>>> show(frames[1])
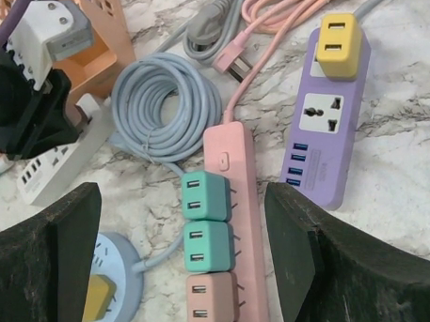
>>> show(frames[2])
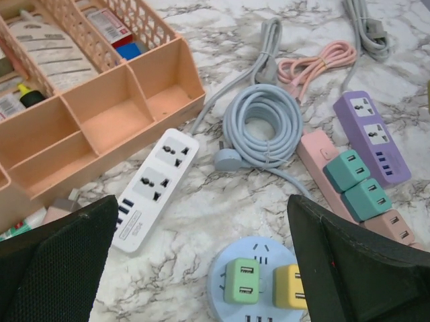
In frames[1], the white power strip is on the left.
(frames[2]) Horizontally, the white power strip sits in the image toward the left.
